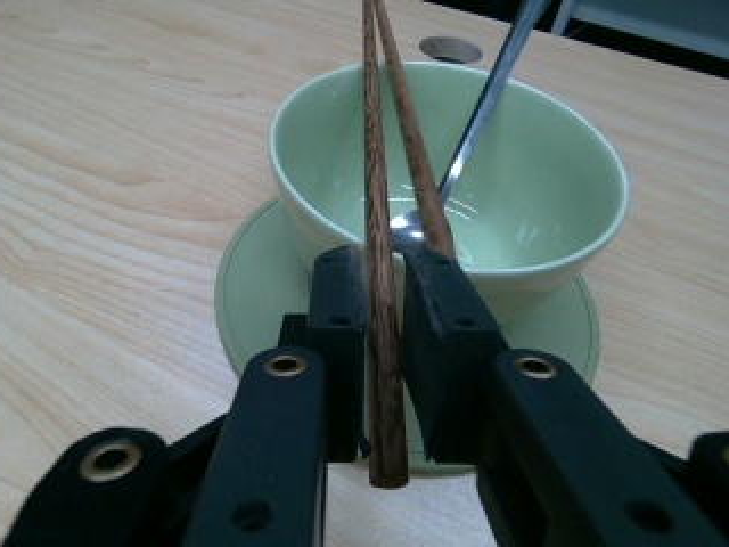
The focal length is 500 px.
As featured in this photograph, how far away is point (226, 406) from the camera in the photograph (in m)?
0.171

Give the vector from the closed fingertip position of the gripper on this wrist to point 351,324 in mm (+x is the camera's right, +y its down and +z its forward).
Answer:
(-5, -1, -35)

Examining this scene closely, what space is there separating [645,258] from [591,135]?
0.300 ft

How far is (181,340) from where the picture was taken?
0.187 meters

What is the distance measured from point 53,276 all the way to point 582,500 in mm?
215

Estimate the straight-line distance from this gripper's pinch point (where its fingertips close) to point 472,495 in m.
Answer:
0.084

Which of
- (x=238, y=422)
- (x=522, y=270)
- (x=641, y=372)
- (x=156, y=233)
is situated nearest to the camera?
(x=238, y=422)

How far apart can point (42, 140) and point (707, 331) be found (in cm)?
34.2

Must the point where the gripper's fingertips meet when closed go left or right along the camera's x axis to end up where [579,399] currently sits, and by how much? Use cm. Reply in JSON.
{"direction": "right", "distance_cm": 2.5}

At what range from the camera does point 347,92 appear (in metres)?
0.201

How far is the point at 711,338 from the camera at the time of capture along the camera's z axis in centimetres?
21.5

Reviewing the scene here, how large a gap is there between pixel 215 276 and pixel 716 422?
0.202 m

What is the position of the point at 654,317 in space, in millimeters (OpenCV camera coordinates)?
(126, 19, 220)

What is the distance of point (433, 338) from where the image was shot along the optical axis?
0.259 feet

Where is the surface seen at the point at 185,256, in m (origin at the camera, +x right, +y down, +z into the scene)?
(-0.079, -0.008, 0.216)

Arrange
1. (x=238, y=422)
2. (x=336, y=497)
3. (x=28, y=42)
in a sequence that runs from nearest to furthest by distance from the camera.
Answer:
(x=238, y=422) < (x=336, y=497) < (x=28, y=42)

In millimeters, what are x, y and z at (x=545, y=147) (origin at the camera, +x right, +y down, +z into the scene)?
(72, -51, 202)

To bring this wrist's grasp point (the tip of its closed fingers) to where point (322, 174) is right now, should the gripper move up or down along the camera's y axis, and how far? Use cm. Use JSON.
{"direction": "up", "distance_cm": 5.0}

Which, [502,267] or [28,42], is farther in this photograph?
[28,42]

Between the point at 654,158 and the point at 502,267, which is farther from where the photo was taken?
the point at 654,158

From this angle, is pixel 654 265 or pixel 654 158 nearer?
pixel 654 265

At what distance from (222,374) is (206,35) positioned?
0.296 metres

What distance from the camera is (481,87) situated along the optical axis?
210mm

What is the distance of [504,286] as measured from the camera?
0.440ft

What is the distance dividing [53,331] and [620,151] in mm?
318

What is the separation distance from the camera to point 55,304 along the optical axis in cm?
19.2

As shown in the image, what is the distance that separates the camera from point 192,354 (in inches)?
7.21
